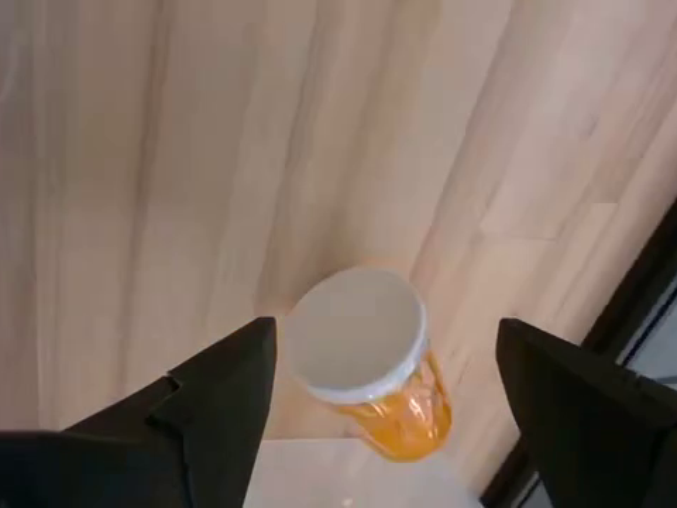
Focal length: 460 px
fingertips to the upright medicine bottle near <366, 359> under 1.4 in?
yes
